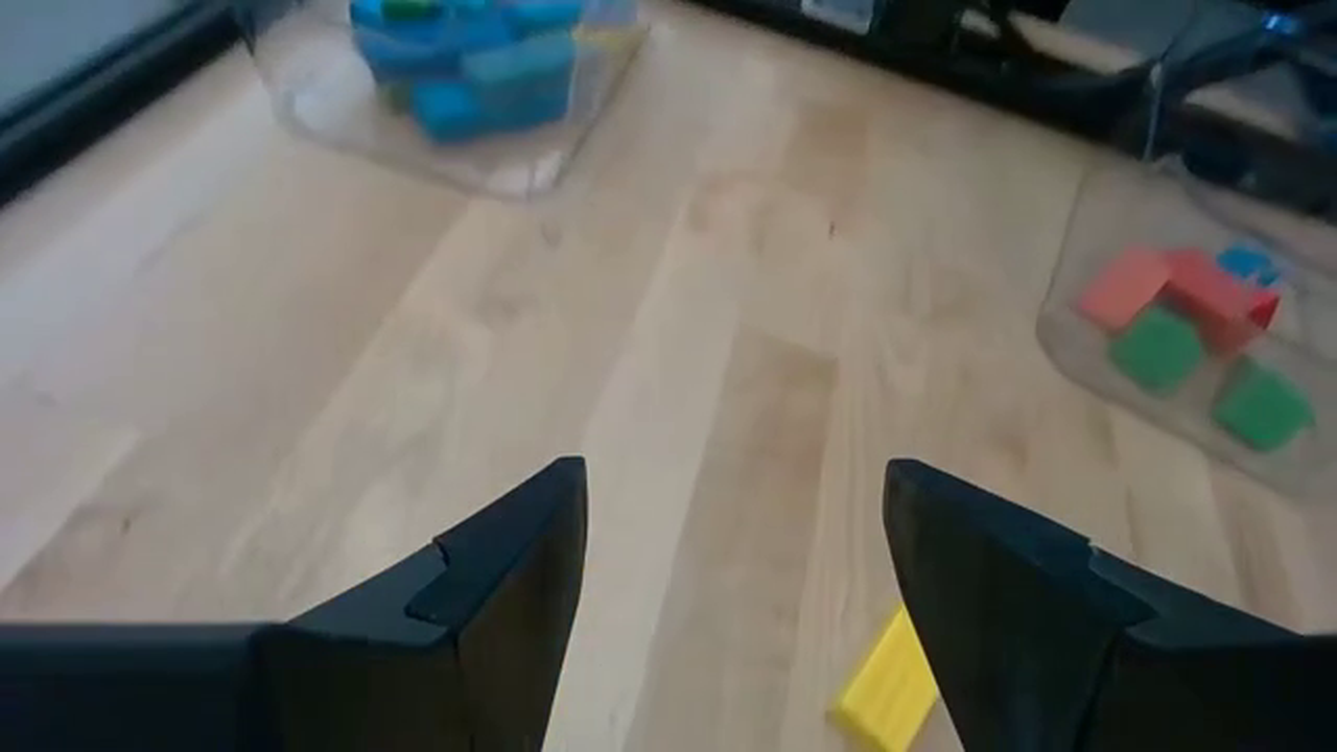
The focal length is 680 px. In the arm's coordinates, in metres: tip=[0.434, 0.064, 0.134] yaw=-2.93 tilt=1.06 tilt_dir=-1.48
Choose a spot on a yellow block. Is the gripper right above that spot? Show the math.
Yellow block: at (884, 702)
Where the gripper would land: (619, 715)
Error right in the image ≈ 0.083 m
Error up in the image ≈ 0.005 m
Image right, in the arm's axes = (cos(yaw), sin(yaw)) = (cos(-2.93), sin(-2.93)) = (-0.978, -0.210)
Image up, in the arm's axes = (-sin(yaw), cos(yaw)) = (0.210, -0.978)
Move = error right * image right + error up * image up = 0.083 * (-0.978, -0.210) + 0.005 * (0.210, -0.978) = (-0.080, -0.022) m
Target = tip + move = (0.434, 0.064) + (-0.080, -0.022) = (0.354, 0.042) m
Length of the move = sqrt((-0.080)^2 + (-0.022)^2) = 0.083 m
Lined up (within 0.02 m)? 0.083 >= 0.02, so no
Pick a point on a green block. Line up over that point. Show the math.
Green block: at (1158, 345)
Where the gripper would land: (619, 715)
Error right in the image ≈ 0.265 m
Error up in the image ≈ 0.183 m
Image right, in the arm's axes = (cos(yaw), sin(yaw)) = (cos(-2.93), sin(-2.93)) = (-0.978, -0.210)
Image up, in the arm's axes = (-sin(yaw), cos(yaw)) = (0.210, -0.978)
Move = error right * image right + error up * image up = 0.265 * (-0.978, -0.210) + 0.183 * (0.210, -0.978) = (-0.221, -0.235) m
Target = tip + move = (0.434, 0.064) + (-0.221, -0.235) = (0.213, -0.171) m
Length of the move = sqrt((-0.221)^2 + (-0.235)^2) = 0.323 m
Lined up to begin with (within 0.02 m)? 0.323 >= 0.02, so no
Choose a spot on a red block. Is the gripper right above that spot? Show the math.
Red block: at (1131, 283)
Where the gripper would land: (619, 715)
Error right in the image ≈ 0.260 m
Error up in the image ≈ 0.219 m
Image right, in the arm's axes = (cos(yaw), sin(yaw)) = (cos(-2.93), sin(-2.93)) = (-0.978, -0.210)
Image up, in the arm's axes = (-sin(yaw), cos(yaw)) = (0.210, -0.978)
Move = error right * image right + error up * image up = 0.260 * (-0.978, -0.210) + 0.219 * (0.210, -0.978) = (-0.208, -0.269) m
Target = tip + move = (0.434, 0.064) + (-0.208, -0.269) = (0.226, -0.205) m
Length of the move = sqrt((-0.208)^2 + (-0.269)^2) = 0.340 m
Lined up (within 0.02 m)? 0.340 >= 0.02, so no
